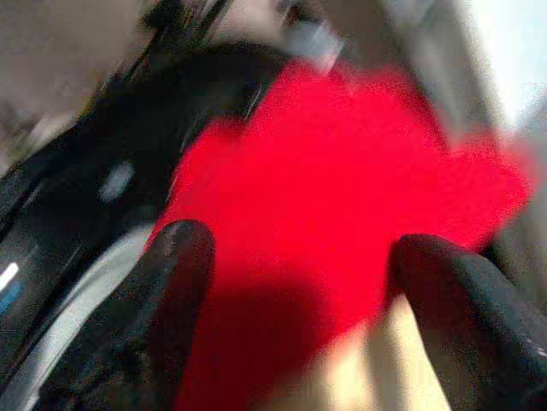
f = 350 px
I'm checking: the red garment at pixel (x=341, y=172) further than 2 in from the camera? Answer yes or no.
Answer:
yes
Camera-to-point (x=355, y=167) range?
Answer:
The camera is 4.7 in from point (x=355, y=167).
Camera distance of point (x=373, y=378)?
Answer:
The depth is 4.1 in.
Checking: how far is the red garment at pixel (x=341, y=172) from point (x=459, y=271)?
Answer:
It's about 2.2 in.
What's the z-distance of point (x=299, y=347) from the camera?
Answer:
It's 3.7 in away.
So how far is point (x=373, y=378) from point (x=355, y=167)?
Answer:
2.6 in
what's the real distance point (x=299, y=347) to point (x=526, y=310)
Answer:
2.1 in
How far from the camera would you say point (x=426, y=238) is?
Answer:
Approximately 3.6 in.
